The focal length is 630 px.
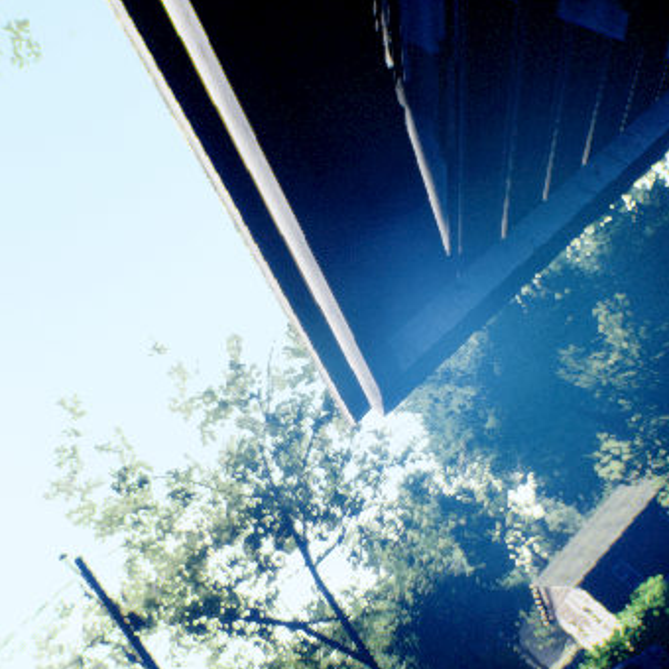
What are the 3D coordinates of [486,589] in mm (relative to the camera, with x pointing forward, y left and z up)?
(62000, -15705, -26117)

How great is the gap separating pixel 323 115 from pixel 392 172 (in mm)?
309

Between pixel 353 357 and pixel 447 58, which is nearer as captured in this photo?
pixel 447 58

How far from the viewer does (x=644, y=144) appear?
2.56m

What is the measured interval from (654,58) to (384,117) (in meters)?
1.24

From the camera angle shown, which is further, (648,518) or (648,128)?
(648,518)

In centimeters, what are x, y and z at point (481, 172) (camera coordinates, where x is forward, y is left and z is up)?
(202, -47, 50)

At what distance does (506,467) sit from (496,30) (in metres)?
64.8

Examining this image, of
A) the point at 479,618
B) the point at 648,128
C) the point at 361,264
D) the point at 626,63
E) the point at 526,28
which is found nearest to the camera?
the point at 526,28

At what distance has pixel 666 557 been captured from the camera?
36817mm

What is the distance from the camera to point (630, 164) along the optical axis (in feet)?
8.26

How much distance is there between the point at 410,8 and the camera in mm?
1658

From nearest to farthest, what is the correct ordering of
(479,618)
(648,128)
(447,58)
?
(447,58) < (648,128) < (479,618)

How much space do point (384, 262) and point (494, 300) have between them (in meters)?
0.51

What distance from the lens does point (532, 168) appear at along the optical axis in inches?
88.7

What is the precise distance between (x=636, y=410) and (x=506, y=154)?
492 inches

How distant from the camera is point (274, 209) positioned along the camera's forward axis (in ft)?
5.78

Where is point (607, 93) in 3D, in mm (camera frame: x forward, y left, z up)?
(2334, -987, 858)

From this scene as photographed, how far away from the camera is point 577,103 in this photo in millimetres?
2218

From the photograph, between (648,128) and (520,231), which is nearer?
(520,231)

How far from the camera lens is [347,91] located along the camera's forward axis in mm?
1814

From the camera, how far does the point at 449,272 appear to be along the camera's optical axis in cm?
229

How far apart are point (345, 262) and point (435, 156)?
447 mm
